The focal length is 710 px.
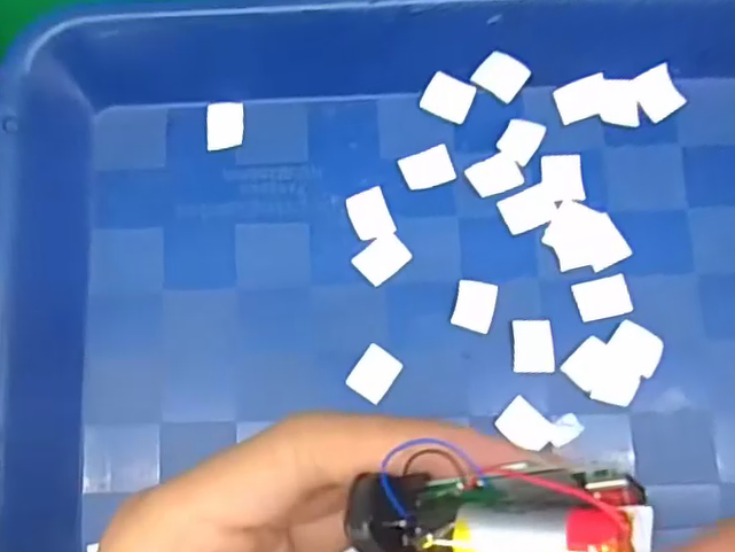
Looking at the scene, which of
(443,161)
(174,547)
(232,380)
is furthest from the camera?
(443,161)

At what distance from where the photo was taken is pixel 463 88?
31.2 cm

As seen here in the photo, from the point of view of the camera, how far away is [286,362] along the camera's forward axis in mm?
283

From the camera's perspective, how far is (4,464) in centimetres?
24.7

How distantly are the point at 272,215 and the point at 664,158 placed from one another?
164 millimetres

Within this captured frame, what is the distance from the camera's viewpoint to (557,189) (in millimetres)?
305

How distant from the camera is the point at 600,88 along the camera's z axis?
31.8cm

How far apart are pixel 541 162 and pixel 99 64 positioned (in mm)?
187

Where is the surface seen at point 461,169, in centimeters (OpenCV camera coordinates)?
(3.8, -4.4, 30.7)

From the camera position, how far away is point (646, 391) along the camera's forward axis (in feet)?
0.941

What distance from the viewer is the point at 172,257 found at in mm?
293

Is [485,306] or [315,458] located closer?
[315,458]

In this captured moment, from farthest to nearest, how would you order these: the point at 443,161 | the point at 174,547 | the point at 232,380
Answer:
1. the point at 443,161
2. the point at 232,380
3. the point at 174,547

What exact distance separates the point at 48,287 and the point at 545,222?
20.1 centimetres

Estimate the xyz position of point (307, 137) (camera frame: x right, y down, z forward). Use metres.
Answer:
(-0.027, -0.059, 0.310)

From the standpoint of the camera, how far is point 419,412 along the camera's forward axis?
282 mm

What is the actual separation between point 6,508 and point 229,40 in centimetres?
20.3

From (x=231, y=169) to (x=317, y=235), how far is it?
0.157 feet

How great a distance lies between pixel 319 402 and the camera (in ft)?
0.918

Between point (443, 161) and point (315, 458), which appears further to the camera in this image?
point (443, 161)

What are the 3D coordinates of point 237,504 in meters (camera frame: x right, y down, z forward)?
(-0.028, 0.048, 0.145)

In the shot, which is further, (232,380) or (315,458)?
(232,380)

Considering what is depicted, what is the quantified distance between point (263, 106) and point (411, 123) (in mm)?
64
